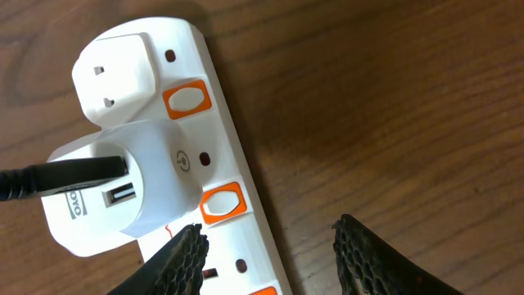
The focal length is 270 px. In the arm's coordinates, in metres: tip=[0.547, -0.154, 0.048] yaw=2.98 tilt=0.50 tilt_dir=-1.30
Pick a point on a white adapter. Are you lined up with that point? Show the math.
White adapter: at (146, 80)
Where the gripper would land: (281, 211)
Offset right in the image ~ -0.063 m
Offset up in the image ~ 0.068 m
Image right, in the arm's axes = (cos(yaw), sin(yaw)) = (cos(2.98), sin(2.98)) = (-0.987, 0.161)
Image up, in the arm's axes = (-sin(yaw), cos(yaw)) = (-0.161, -0.987)
Move = offset right * image right + offset up * image up = -0.063 * (-0.987, 0.161) + 0.068 * (-0.161, -0.987) = (0.051, -0.077) m
Goal = tip + move = (0.547, -0.154) + (0.051, -0.077) = (0.598, -0.231) m
Length of the move = sqrt(0.051**2 + (-0.077)**2) = 0.092 m
Lined up (within 0.02 m)? 0.092 >= 0.02, so no
